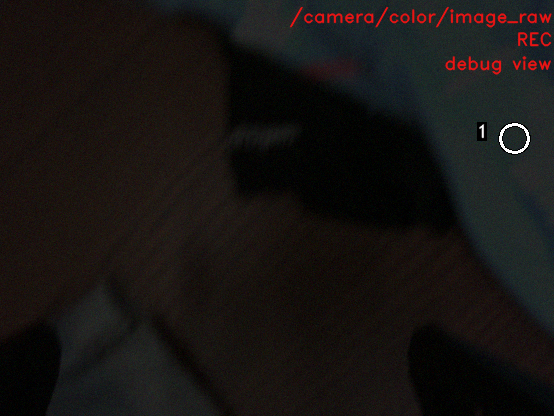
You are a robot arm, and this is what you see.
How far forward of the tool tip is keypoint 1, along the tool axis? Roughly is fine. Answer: Approximately 0.13 m.
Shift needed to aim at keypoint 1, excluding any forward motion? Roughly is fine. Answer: 0.15 m right and 0.02 m up in the gripper's frame.
